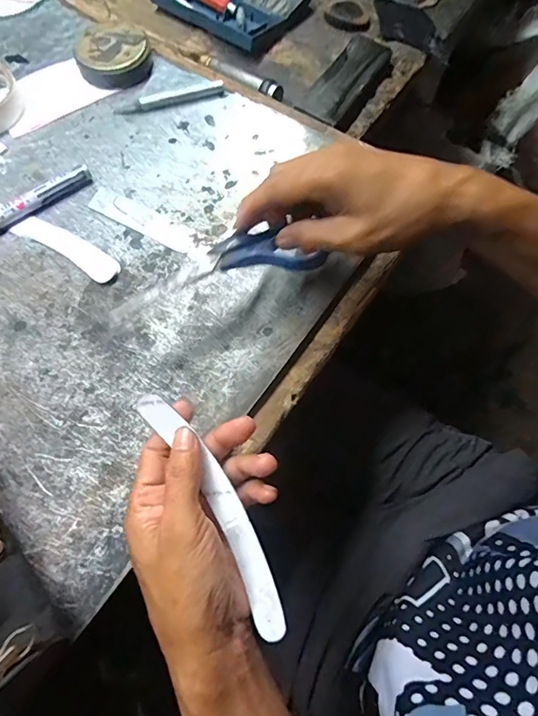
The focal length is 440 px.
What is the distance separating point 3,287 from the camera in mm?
379

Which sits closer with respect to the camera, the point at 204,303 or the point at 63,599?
the point at 63,599

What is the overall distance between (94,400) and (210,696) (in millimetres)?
213

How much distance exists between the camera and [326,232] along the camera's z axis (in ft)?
0.968

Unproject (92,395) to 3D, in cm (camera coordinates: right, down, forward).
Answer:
(-13.9, 2.9, 34.7)

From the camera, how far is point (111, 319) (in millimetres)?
370

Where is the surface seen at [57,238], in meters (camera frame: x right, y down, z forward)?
(-0.190, -0.107, 0.396)

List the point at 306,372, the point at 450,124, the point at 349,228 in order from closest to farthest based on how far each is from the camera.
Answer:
1. the point at 349,228
2. the point at 306,372
3. the point at 450,124

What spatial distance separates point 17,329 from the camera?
0.365 m

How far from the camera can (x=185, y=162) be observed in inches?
16.94

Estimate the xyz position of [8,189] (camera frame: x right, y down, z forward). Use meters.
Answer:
(-0.246, -0.159, 0.418)

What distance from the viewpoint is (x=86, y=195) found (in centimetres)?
41.6

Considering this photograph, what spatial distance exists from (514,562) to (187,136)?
46.8 centimetres

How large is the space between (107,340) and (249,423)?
0.157 m

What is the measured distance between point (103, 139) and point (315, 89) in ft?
0.765

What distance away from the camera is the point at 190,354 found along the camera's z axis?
14.11 inches

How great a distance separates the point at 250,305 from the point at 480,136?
2.373ft

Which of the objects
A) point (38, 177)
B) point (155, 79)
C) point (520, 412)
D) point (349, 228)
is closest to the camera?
point (349, 228)

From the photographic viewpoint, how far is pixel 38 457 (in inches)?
12.95

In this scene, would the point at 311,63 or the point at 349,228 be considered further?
the point at 311,63

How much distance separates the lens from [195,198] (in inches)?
16.34

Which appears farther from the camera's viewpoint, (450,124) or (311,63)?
(450,124)

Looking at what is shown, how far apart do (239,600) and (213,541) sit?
0.042 m
